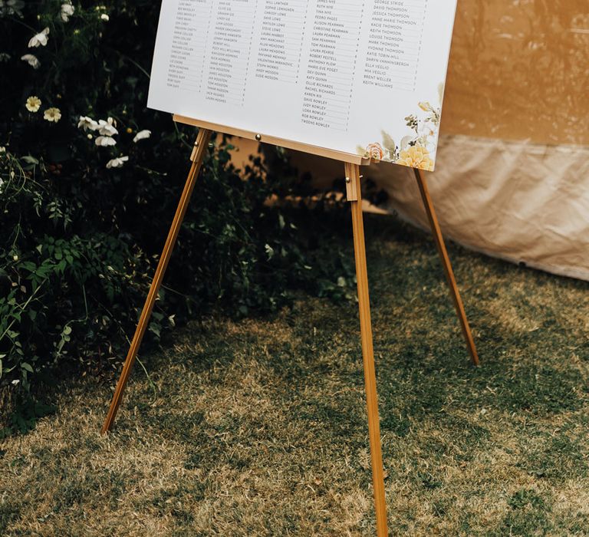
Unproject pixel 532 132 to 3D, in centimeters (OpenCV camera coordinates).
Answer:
(99, -56, 279)

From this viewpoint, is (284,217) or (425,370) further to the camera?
(284,217)

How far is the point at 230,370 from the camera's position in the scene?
230 cm

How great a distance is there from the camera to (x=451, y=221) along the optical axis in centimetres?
313

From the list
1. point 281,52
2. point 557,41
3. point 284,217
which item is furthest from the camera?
point 284,217

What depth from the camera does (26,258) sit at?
6.75ft

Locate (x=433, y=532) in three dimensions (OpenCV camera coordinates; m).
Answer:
(0.34, 0.65, 1.67)

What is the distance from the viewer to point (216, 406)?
2.12 metres

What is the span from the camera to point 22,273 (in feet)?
6.80

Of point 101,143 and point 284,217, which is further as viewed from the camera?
point 284,217

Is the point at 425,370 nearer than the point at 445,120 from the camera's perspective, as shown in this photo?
Yes

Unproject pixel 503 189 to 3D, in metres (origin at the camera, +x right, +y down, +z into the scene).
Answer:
(0.91, -0.34, 2.93)

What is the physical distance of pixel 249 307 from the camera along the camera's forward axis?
2666 millimetres

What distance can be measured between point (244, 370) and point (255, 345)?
0.16 m

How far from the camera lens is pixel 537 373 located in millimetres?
2301

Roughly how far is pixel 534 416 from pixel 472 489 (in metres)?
0.43

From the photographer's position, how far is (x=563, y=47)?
2654mm

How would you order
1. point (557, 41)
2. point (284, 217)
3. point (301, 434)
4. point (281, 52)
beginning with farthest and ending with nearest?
point (284, 217), point (557, 41), point (301, 434), point (281, 52)

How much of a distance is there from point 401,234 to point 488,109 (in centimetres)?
75

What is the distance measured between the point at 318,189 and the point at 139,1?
1486 mm

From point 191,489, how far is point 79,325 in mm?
696

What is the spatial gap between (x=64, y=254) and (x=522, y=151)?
74.0 inches

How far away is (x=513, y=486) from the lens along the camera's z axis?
5.92ft
